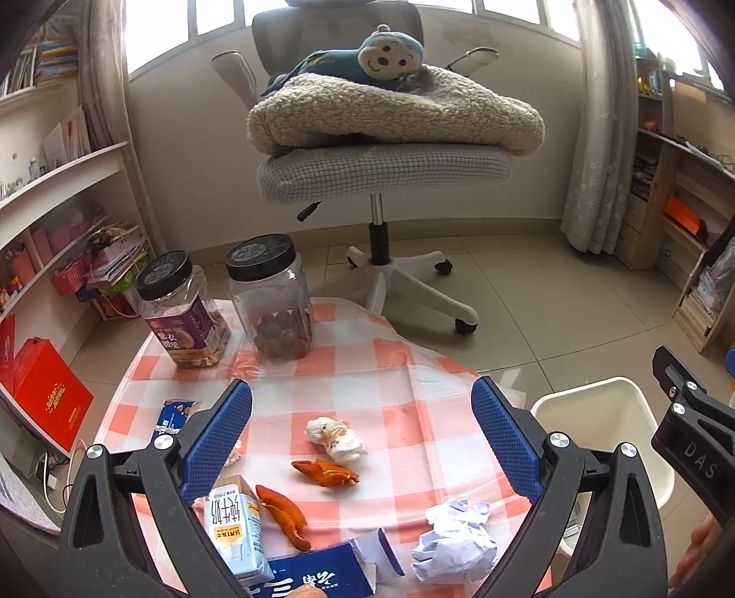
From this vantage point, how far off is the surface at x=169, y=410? 12.1 inches
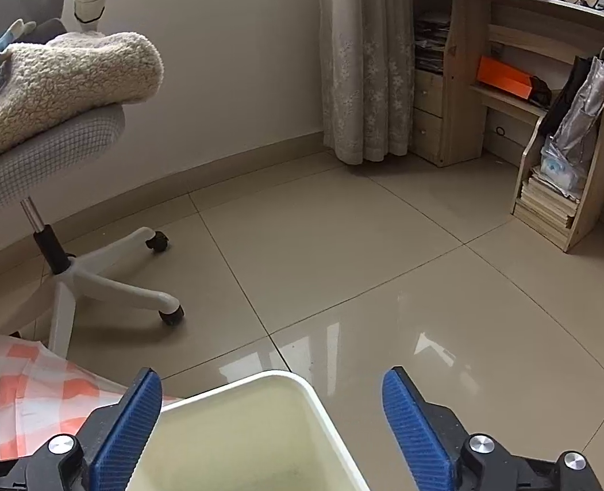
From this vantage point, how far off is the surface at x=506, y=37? 39.4 inches
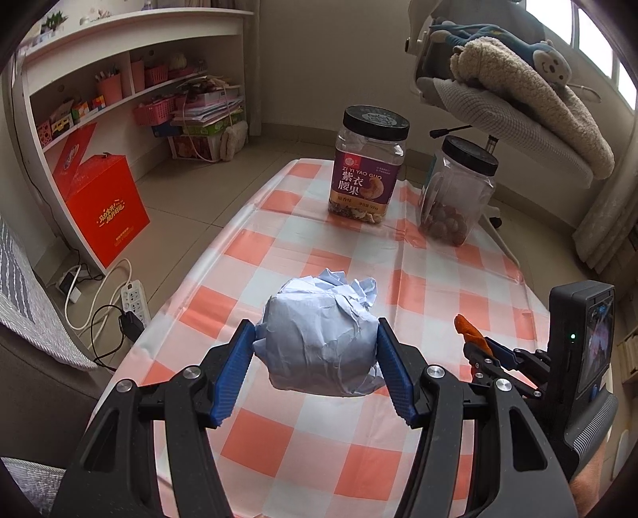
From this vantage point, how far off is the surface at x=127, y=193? 24.3 inches
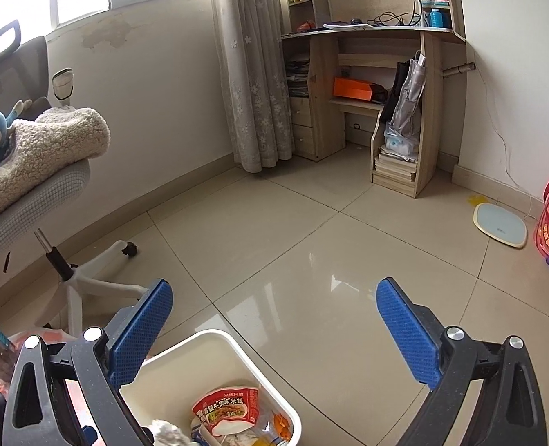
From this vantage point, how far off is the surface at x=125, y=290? 26.0 inches
